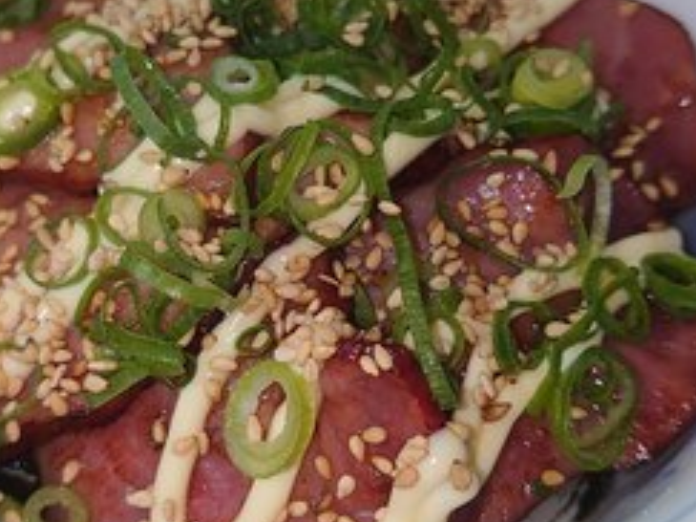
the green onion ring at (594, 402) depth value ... 27.3 cm.
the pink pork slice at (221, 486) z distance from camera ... 26.0 cm.
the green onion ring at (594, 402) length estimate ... 1.6 cm.
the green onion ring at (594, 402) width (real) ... 1.1 cm.
